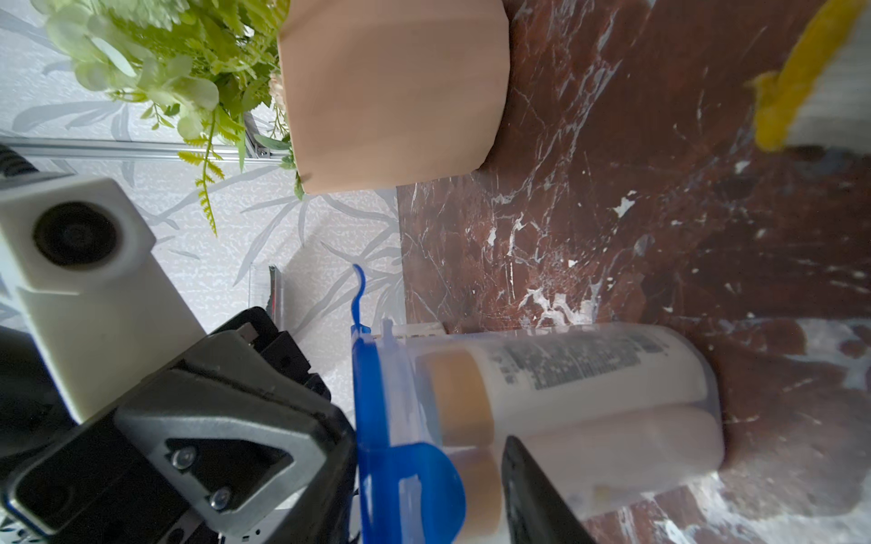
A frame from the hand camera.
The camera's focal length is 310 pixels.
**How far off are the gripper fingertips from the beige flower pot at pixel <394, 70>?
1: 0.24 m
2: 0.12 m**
1: 0.24 m

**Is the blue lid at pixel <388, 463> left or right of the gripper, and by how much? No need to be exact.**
left by 0.01 m

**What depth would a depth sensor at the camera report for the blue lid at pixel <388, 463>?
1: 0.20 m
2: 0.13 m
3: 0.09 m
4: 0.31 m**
3: 0.09 m

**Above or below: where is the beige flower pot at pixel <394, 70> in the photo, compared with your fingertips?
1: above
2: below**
1: above

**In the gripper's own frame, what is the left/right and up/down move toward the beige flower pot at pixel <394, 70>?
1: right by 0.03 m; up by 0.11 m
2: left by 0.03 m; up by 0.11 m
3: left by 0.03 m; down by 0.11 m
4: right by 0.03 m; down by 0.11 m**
2: left by 0.03 m; up by 0.11 m

